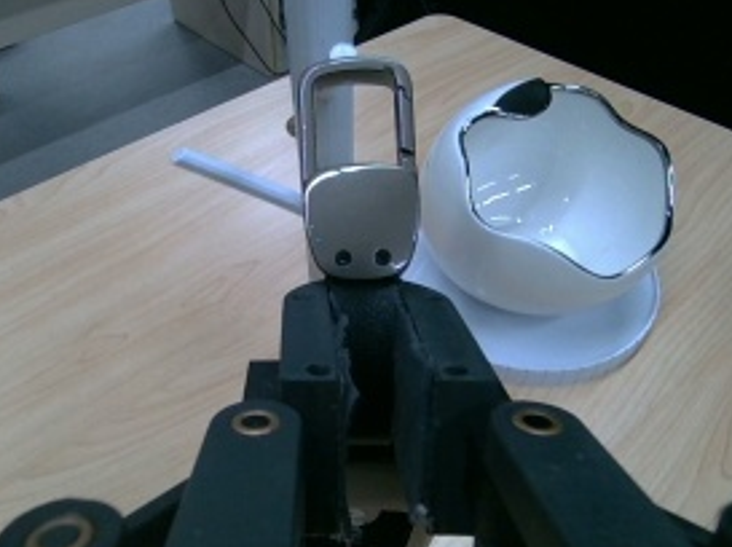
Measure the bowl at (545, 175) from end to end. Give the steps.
Physical size: about 12.6 cm
Edge pixels: (445, 125), (642, 278)
Apparent size = sqrt((642 - 445)^2 + (278 - 125)^2) = 249 px
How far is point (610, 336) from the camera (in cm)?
32.8
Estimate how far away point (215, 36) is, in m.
1.888
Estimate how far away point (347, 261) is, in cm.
11.5
